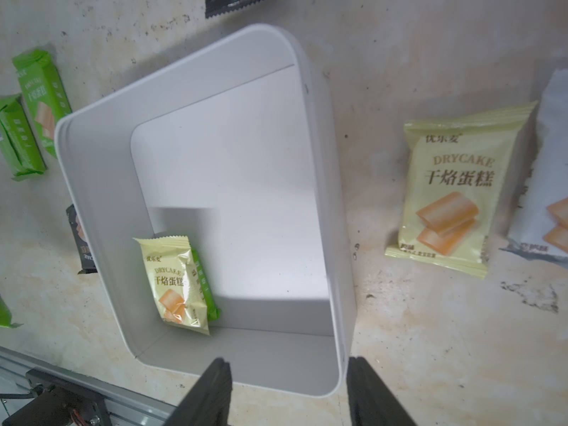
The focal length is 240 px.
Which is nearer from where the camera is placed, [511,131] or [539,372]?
[511,131]

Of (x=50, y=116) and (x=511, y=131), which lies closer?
(x=511, y=131)

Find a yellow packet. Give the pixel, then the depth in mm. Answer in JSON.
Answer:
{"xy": [175, 284], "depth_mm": 195}

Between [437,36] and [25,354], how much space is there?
738 millimetres

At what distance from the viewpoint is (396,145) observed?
14.3 centimetres

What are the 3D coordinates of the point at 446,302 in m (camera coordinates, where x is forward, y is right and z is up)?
(0.151, 0.106, -0.055)

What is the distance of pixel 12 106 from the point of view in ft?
0.86

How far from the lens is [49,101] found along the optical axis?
23.0 cm

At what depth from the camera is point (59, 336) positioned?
1.247 ft

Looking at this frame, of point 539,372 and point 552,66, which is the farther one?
point 539,372

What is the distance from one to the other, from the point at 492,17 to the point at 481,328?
0.16m

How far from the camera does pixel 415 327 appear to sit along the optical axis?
0.16 metres

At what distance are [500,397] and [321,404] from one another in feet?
0.44

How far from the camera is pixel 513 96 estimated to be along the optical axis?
0.388ft

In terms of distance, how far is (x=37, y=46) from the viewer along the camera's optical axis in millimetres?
246

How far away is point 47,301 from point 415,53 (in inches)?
21.11

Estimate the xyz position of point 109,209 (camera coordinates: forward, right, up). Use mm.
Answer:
(193, -138, 2)

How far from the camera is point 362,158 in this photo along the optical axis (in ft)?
0.50
